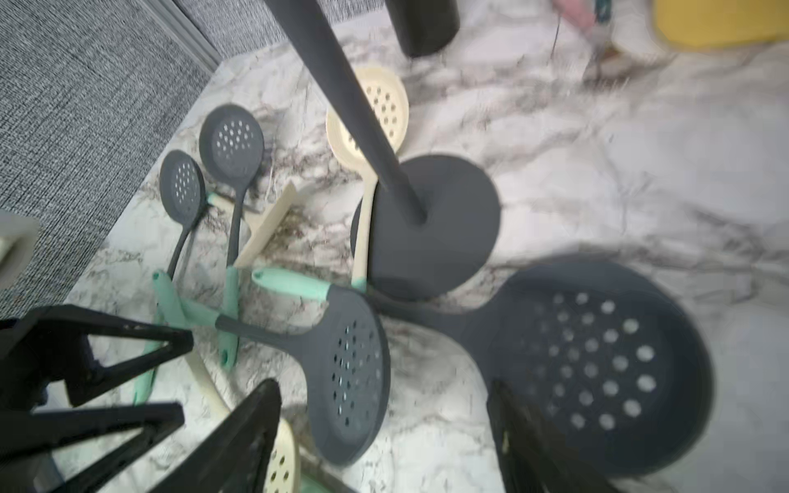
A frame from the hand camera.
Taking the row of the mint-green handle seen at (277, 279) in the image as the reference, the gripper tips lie below it.
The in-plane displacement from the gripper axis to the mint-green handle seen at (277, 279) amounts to 10.7 cm left and 6.7 cm down.
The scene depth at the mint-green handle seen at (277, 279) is 27.3 cm.
